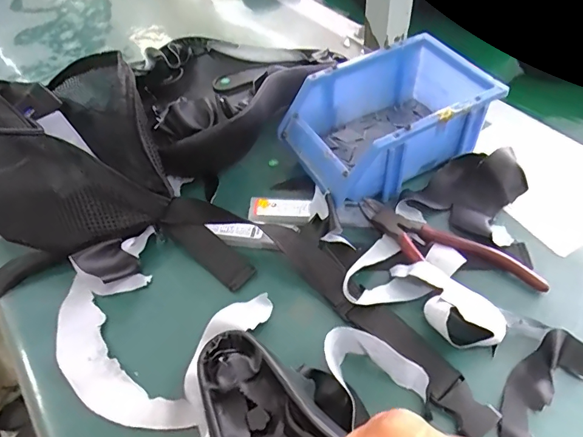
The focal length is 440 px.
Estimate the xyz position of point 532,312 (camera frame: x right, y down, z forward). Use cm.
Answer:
(18.5, 7.2, 33.6)

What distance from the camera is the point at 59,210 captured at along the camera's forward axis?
1.242 ft

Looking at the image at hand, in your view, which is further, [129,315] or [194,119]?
[194,119]

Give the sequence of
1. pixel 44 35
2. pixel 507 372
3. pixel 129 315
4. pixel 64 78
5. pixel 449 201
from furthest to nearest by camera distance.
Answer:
pixel 44 35
pixel 64 78
pixel 449 201
pixel 129 315
pixel 507 372

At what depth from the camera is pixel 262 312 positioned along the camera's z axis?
0.349m

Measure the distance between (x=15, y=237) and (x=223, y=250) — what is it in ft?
0.582

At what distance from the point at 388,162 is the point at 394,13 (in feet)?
0.841

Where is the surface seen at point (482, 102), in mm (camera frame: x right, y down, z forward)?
(167, -102, 383)

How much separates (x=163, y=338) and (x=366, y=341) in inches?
6.11

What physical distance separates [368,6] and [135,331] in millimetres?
468

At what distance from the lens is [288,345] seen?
33.1cm

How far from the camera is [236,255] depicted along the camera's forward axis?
0.384 metres

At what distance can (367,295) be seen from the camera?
0.340 m

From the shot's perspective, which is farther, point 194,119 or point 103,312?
point 194,119

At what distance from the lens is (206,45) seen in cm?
50.9

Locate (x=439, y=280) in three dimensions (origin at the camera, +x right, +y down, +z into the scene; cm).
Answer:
(11.6, 4.9, 34.2)

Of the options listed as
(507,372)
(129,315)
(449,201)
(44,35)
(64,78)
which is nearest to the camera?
(507,372)

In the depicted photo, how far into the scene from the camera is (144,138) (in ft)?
1.270

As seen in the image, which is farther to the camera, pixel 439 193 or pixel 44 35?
pixel 44 35

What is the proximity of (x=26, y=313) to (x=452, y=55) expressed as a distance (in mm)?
466

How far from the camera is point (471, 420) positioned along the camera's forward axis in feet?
0.933

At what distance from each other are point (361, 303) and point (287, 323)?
0.196 feet

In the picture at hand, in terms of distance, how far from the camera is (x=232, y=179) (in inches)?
17.61
